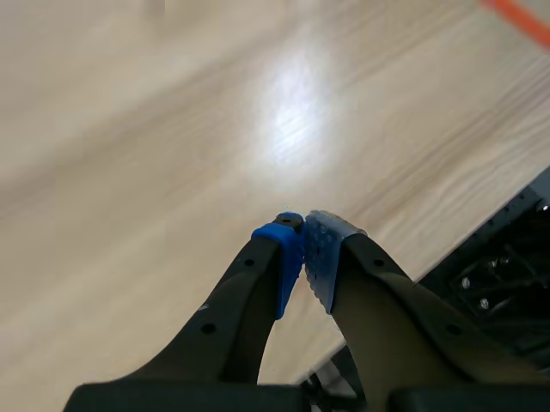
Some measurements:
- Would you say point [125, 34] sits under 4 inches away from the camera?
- Nope
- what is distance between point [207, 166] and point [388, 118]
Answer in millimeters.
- 126 millimeters
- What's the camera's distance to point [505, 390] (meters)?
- 0.048 meters
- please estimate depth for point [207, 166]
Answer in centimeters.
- 21.6 centimeters
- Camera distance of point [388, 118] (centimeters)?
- 22.9 centimeters
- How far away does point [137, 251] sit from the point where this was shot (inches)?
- 7.8 inches
